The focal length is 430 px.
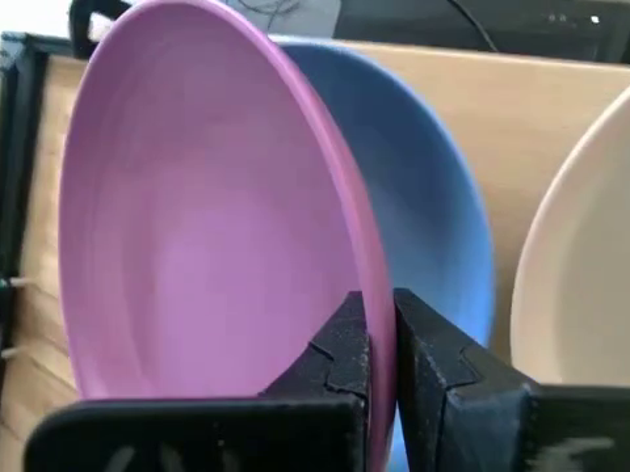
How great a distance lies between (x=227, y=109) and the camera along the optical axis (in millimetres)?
139

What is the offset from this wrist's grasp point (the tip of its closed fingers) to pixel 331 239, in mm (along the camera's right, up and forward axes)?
(-12, 18, 10)

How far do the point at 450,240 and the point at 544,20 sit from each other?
1.958 feet

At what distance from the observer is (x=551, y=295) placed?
0.131m

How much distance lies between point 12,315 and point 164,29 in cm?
63.6

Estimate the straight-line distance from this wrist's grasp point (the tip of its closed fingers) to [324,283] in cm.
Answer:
2.2

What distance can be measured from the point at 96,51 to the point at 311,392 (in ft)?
0.517

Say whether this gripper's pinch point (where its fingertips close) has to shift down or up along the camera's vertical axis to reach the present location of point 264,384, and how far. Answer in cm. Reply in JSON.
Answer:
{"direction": "down", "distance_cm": 3.2}

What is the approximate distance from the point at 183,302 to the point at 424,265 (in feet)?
0.320

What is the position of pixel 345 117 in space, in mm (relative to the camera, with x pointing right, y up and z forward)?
(13, 49, 173)

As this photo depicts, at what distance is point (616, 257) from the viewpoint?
128mm

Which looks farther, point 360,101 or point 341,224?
point 360,101

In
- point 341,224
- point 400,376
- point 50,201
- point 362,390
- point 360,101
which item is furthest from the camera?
point 50,201

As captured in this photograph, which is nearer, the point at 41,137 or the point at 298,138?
the point at 298,138

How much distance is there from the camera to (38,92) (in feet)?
1.908

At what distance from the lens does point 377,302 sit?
0.269 feet

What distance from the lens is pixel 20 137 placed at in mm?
590

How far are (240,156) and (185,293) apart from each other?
6.4 centimetres

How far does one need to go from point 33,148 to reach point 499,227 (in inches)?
25.17

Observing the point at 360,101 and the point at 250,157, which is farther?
the point at 360,101

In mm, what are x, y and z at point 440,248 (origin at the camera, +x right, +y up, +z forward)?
(47, -5, 157)

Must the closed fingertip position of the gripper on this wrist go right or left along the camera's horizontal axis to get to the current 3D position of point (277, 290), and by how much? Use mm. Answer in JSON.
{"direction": "left", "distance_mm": 29}

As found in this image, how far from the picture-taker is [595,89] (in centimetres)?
14.4

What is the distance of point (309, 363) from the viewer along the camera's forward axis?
0.068m

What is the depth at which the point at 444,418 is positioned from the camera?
0.060 metres

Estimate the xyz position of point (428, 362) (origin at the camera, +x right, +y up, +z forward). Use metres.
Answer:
(0.018, -0.020, 0.068)

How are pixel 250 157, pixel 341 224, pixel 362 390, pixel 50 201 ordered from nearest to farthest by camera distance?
pixel 362 390
pixel 341 224
pixel 250 157
pixel 50 201
